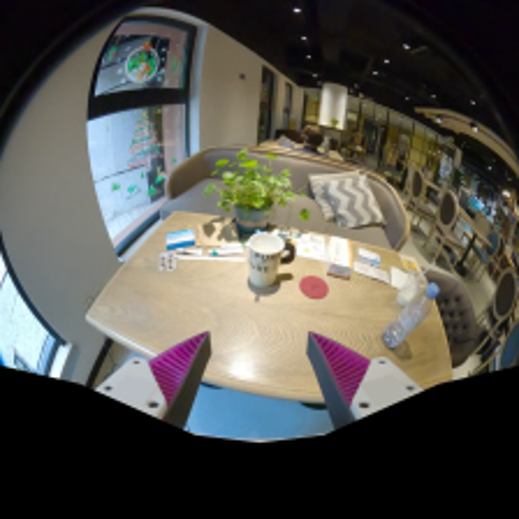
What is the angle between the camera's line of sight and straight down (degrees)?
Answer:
49 degrees
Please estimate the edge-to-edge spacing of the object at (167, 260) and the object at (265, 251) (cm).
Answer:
24.0 cm
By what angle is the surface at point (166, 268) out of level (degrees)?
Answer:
0 degrees
